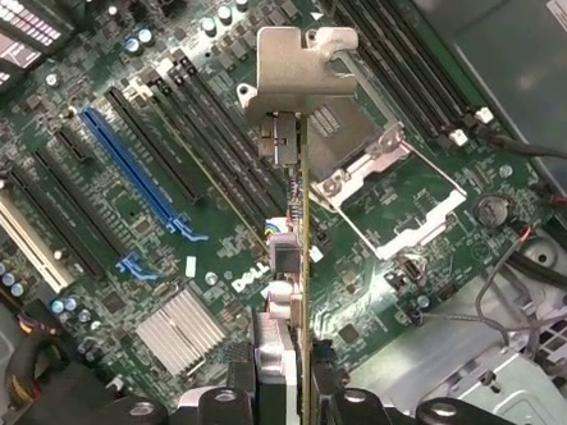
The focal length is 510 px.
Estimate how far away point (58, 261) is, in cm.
32.6
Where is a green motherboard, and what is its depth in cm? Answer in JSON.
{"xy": [228, 35], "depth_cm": 32.1}
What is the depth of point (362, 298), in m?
0.333
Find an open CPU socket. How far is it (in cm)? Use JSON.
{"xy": [387, 187], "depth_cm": 32.8}
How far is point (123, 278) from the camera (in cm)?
33.2
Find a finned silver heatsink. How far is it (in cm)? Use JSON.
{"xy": [182, 329], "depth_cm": 32.4}
